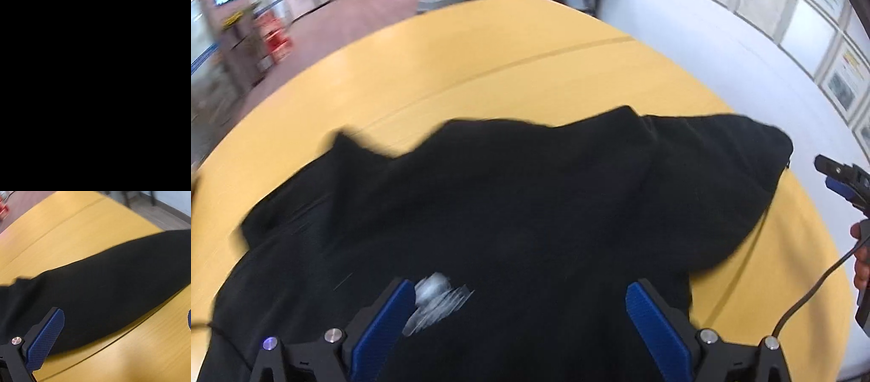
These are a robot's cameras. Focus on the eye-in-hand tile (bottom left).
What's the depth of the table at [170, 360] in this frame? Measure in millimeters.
182 millimeters
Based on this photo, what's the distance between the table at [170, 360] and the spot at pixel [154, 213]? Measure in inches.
61.1 inches
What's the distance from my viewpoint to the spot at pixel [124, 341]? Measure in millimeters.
224 millimeters
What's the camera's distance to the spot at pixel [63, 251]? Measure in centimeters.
39.2 centimeters
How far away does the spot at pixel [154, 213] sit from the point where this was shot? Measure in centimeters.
136.2 centimeters
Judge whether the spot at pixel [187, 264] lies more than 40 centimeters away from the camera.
no
